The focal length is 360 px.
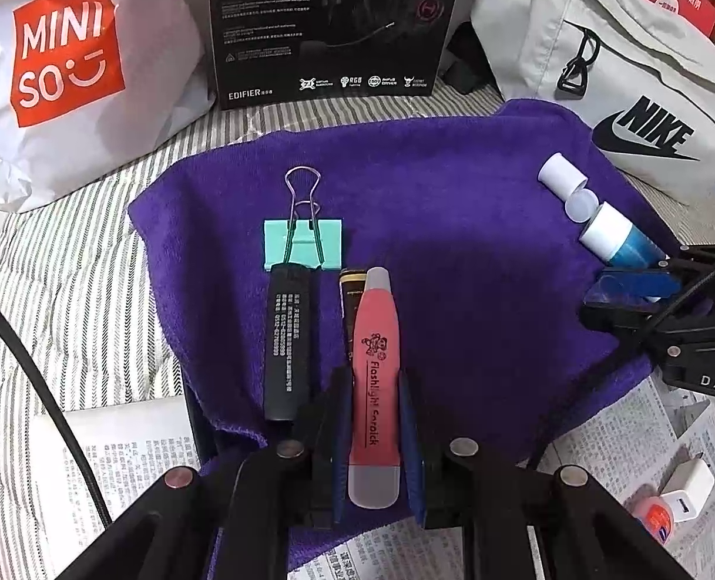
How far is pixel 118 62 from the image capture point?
0.503 feet

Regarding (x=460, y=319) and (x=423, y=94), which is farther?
(x=423, y=94)

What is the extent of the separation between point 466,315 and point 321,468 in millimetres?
133

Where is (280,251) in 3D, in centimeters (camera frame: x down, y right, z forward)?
(-2.0, -4.1, 18.8)

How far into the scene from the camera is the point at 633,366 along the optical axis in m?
0.14

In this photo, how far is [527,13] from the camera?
237 millimetres

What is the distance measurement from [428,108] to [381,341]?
0.28 meters

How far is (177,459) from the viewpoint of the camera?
5.43 inches

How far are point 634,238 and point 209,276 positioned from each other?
0.867 feet

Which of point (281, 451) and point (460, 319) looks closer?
point (281, 451)

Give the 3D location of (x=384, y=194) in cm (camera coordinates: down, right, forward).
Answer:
(-6.2, 1.7, 23.0)

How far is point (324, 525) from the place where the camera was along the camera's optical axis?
64 mm

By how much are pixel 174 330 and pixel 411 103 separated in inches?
11.78

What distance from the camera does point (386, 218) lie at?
0.22 meters

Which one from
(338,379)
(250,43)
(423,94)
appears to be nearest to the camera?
(338,379)

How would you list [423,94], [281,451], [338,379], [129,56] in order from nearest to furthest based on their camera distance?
[281,451] < [338,379] < [129,56] < [423,94]

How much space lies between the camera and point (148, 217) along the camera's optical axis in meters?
0.17

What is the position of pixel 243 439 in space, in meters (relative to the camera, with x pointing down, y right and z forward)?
(0.058, -0.044, 0.126)

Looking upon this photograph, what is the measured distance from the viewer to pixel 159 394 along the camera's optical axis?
15.7 centimetres

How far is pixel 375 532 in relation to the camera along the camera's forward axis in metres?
0.13

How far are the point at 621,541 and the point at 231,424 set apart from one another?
13.1cm

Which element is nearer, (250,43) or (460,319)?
(460,319)

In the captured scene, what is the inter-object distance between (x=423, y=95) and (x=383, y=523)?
1.193ft
